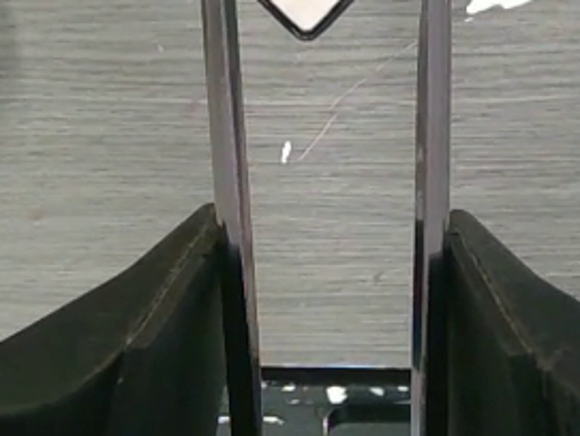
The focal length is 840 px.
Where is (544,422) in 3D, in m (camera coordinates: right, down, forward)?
(0.020, 0.016, 0.066)

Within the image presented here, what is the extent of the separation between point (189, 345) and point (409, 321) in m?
0.224

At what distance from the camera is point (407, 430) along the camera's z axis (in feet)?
1.127

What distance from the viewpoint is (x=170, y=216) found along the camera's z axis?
303 mm

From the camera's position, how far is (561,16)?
9.88 inches

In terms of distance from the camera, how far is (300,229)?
302 millimetres

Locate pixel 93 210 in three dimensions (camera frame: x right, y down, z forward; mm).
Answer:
(-69, -3, 304)

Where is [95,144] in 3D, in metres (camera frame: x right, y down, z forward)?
(-0.066, -0.026, 0.290)

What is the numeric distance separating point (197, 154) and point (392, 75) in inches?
2.83

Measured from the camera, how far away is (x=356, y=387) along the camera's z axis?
1.118ft

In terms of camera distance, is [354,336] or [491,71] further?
[354,336]

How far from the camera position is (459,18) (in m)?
0.254

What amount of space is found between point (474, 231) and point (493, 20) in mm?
147

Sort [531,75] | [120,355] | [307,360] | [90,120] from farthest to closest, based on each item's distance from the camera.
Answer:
[307,360] → [90,120] → [531,75] → [120,355]

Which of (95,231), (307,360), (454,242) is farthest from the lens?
(307,360)

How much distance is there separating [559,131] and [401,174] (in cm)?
5.5

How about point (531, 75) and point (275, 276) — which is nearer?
point (531, 75)

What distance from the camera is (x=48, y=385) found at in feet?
0.241

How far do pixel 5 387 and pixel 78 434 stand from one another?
11 mm

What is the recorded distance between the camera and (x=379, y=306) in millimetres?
318

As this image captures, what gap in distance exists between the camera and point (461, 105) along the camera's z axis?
0.887 ft

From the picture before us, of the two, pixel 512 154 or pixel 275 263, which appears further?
pixel 275 263

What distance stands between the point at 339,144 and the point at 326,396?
11.4 centimetres
